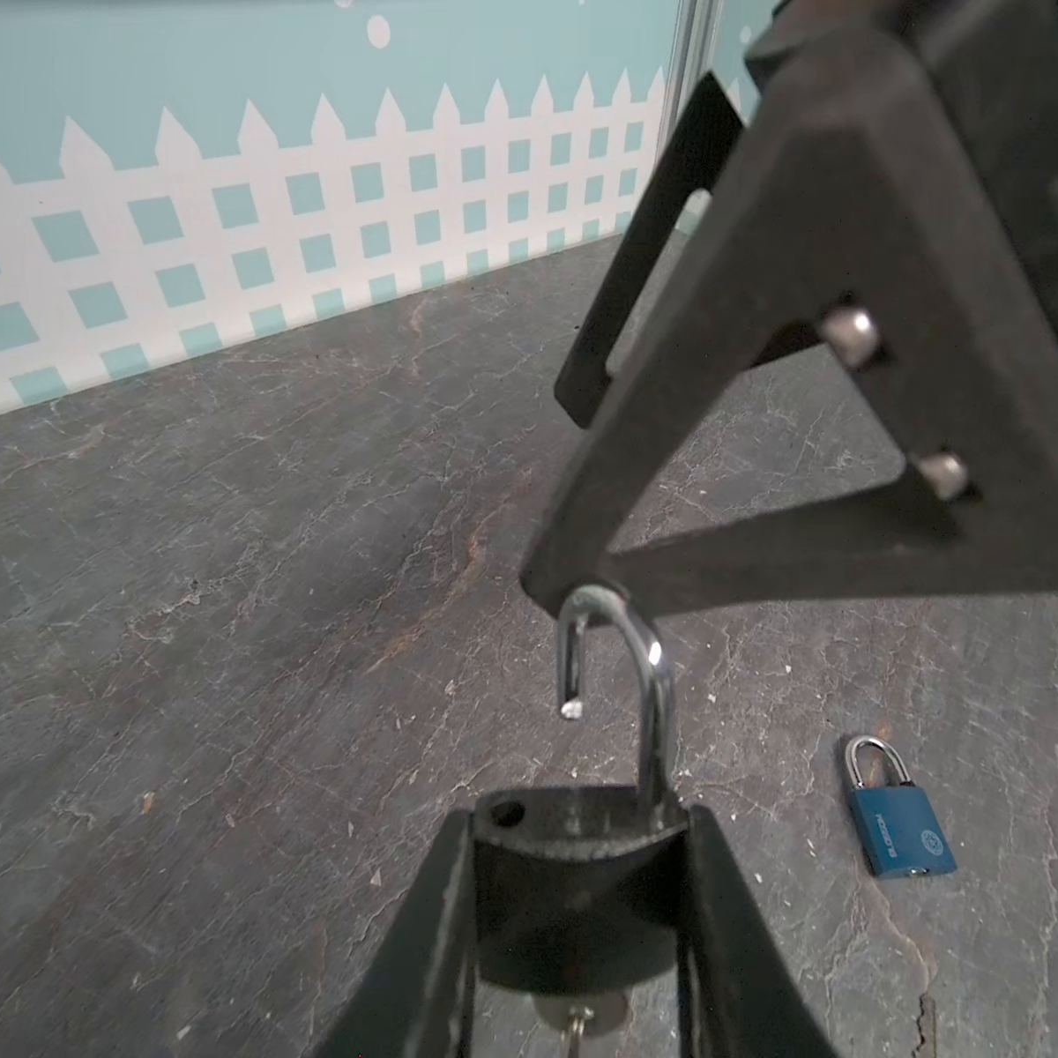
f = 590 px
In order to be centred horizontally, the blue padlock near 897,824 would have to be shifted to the left.
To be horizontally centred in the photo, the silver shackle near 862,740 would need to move left.
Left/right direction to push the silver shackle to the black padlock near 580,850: left.
